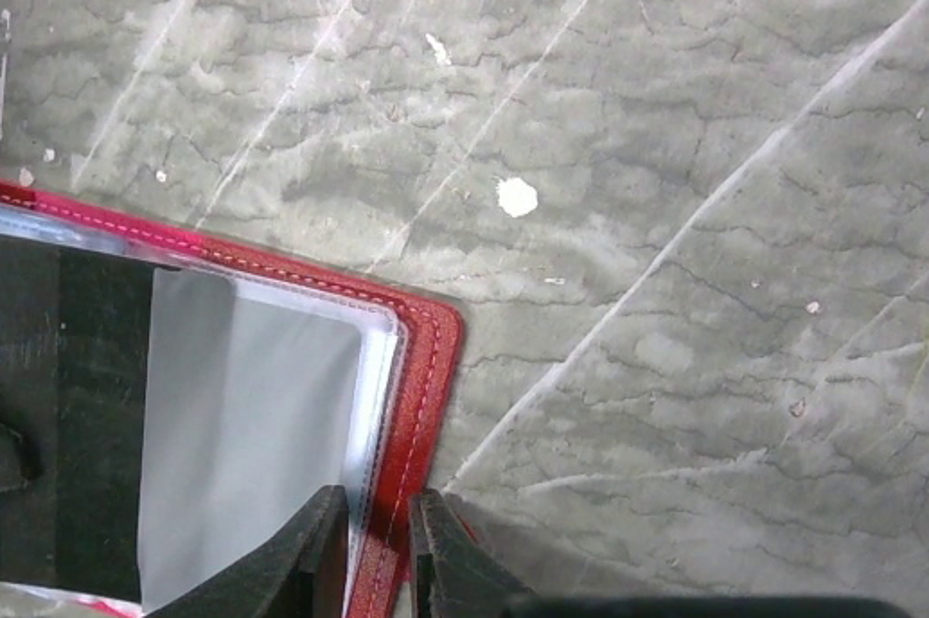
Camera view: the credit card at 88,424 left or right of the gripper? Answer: I'm going with left.
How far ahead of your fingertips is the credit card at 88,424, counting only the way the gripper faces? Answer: 17 millimetres ahead.
